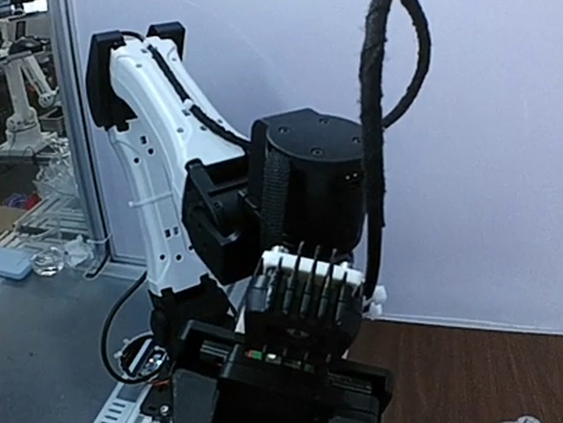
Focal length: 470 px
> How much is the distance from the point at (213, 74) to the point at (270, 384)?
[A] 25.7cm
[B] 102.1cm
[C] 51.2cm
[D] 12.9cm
C
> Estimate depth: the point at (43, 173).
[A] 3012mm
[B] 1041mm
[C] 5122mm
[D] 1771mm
B
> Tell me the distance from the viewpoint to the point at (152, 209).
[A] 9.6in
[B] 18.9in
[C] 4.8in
B
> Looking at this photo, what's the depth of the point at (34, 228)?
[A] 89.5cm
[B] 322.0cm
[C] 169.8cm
A
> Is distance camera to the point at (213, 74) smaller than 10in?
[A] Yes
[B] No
B
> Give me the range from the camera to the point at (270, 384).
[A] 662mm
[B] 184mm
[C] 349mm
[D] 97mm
B
